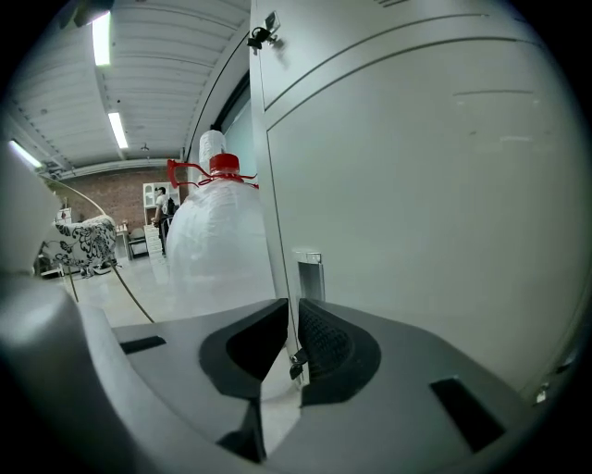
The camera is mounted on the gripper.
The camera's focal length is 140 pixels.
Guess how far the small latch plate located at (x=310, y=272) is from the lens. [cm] 14.3
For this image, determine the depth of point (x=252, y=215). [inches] 7.7
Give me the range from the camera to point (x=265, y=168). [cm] 16.4
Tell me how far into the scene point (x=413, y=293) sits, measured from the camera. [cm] 7.7
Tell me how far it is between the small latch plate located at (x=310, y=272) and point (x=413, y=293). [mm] 95
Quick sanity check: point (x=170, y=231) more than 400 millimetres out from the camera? No
